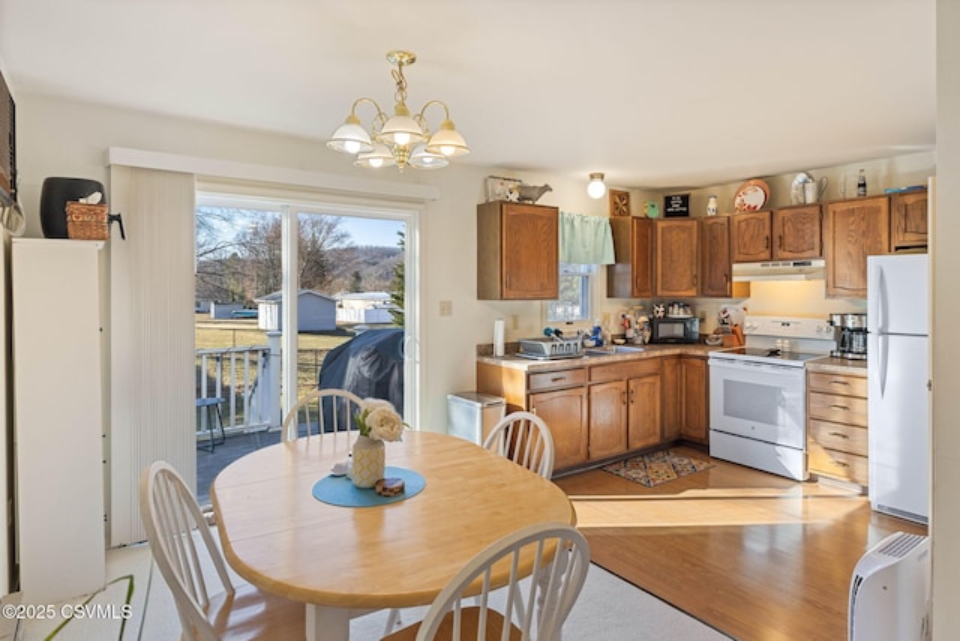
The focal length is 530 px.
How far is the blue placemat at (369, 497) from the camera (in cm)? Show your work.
Opposite edges: (312, 496), (425, 480)
Physical size: about 38.1 cm
Size in the image = sqrt((425 - 312)^2 + (496 - 480)^2) = 114 px
Depth = focal length * physical size / size in the image = 530 * 38.1 / 114 = 177.1 cm
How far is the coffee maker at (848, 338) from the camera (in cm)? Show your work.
Opposite edges: (848, 313), (849, 359)
Physical size: about 35.1 cm
Size in the image = sqrt((849 - 848)^2 + (359 - 313)^2) = 46 px
Depth = focal length * physical size / size in the image = 530 * 35.1 / 46 = 404.4 cm
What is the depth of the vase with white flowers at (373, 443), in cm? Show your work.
Opposite edges: (384, 400), (369, 488)
Physical size: about 30.1 cm
Size in the image = sqrt((384 - 369)^2 + (488 - 400)^2) = 89 px
Depth = focal length * physical size / size in the image = 530 * 30.1 / 89 = 179.2 cm
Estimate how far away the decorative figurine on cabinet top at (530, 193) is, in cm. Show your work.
Opposite edges: (509, 191), (552, 191)
Physical size: about 34.4 cm
Size in the image = 552 - 509 = 43 px
Depth = focal length * physical size / size in the image = 530 * 34.4 / 43 = 424.0 cm
